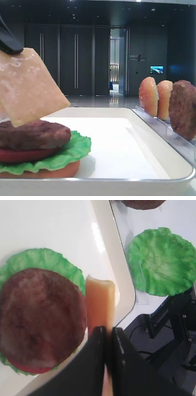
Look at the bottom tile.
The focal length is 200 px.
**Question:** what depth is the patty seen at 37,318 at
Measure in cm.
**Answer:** 17.7

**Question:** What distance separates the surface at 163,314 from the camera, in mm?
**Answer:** 1654

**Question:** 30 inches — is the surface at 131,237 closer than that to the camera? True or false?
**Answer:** true

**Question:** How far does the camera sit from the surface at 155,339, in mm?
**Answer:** 1622

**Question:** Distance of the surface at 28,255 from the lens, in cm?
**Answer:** 19.0

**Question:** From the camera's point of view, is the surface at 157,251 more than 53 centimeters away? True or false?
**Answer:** false

